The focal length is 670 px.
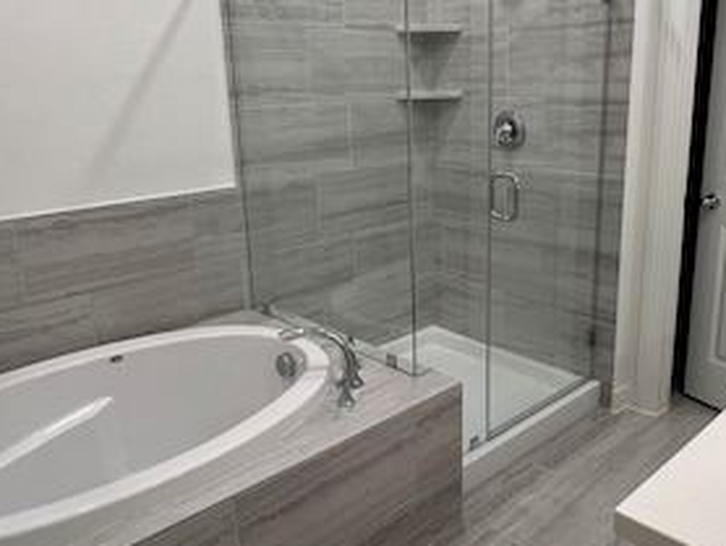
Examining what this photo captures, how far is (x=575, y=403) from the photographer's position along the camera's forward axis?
264 centimetres

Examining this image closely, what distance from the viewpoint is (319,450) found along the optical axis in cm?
170

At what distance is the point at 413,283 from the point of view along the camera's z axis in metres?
2.47

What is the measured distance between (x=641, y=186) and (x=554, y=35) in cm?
66

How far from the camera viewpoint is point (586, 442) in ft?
8.24

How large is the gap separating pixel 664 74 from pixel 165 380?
2011 millimetres

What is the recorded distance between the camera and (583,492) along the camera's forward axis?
2.24 meters

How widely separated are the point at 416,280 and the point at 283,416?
3.04 ft

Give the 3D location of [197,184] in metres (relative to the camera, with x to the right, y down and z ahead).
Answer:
(-0.57, -0.32, 2.41)

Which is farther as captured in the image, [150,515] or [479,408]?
[479,408]

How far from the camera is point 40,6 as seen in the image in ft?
6.47

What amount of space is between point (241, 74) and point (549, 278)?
4.81 feet

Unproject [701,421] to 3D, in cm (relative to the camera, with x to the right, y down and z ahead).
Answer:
(135, 59, 260)

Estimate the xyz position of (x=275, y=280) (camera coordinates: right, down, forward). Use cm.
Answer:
(-33, 2, 263)

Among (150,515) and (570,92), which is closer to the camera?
(150,515)

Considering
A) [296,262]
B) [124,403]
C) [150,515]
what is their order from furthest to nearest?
[296,262] > [124,403] > [150,515]

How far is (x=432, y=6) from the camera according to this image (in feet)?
7.96

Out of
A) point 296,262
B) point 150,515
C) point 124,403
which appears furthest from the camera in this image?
point 296,262

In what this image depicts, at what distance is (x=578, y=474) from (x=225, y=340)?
1305mm

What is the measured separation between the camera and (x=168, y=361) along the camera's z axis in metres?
2.27

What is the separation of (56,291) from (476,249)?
157cm

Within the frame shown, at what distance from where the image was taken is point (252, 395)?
2.26 meters

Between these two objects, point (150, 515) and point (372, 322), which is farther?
point (372, 322)
